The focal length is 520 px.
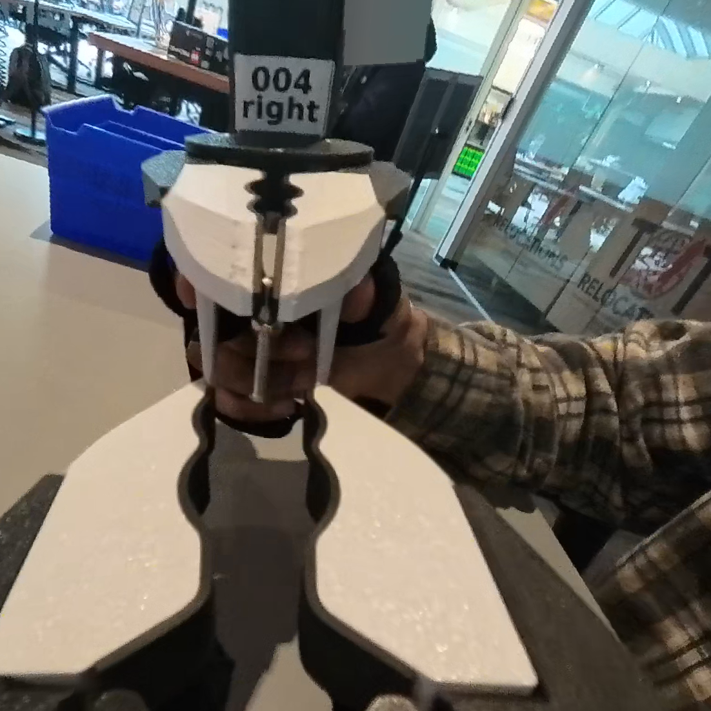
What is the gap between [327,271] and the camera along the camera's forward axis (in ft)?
0.408

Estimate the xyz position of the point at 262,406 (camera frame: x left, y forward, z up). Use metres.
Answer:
(0.041, 0.215, -0.023)

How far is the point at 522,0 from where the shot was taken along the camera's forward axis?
4655 mm

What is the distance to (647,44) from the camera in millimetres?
3206

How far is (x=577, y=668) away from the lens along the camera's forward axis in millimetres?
66

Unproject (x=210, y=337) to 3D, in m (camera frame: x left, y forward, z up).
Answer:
(0.044, 0.150, 0.004)

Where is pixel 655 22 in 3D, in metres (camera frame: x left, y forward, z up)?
(-1.416, 3.195, 1.602)

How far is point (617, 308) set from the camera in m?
2.857

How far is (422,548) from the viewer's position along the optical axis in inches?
3.16

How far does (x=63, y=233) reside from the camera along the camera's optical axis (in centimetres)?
47.0

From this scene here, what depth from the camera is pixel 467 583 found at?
75 millimetres

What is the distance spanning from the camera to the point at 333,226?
0.442ft
